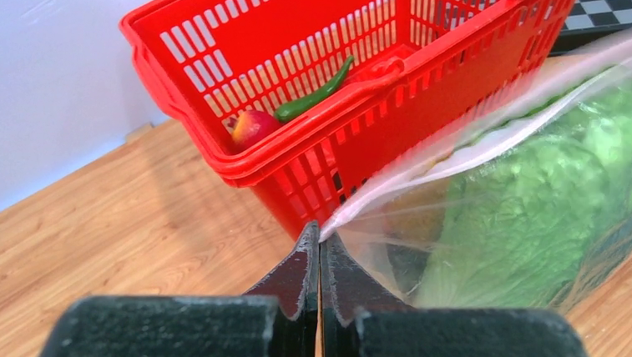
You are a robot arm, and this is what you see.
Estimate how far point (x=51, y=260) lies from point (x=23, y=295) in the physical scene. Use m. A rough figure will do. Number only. 0.06
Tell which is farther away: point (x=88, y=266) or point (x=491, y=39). point (x=88, y=266)
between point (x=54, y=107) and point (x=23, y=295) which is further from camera point (x=54, y=107)
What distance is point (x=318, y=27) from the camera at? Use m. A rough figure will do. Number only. 0.56
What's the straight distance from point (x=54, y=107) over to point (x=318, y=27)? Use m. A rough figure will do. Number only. 0.45
